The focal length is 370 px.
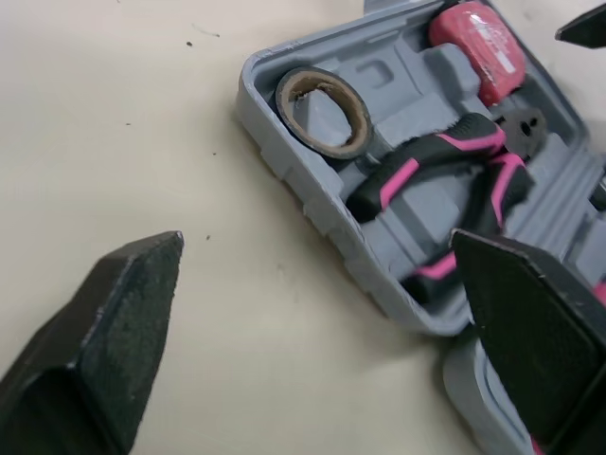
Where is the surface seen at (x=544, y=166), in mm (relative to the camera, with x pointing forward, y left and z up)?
(195, -129, 32)

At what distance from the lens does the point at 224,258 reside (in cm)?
12.6

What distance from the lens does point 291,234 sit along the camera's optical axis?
0.451 feet

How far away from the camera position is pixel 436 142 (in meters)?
0.163

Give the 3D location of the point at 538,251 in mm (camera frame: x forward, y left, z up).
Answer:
(71, -46, -5)

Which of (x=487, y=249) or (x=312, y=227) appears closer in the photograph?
(x=487, y=249)

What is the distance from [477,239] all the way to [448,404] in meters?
0.079

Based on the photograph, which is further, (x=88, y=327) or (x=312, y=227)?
(x=312, y=227)

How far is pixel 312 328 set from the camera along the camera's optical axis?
12.9 cm

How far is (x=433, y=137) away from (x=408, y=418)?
11.5 centimetres

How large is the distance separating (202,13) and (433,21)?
0.132 meters

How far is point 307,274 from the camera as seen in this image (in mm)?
135

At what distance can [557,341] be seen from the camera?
0.202ft

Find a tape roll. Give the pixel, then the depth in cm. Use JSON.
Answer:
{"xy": [322, 111], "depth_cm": 15.0}

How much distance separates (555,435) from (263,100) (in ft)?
0.416

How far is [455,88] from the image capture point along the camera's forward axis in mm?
191

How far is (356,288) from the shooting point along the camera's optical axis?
14.0 centimetres

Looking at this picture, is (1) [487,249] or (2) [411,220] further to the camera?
(2) [411,220]
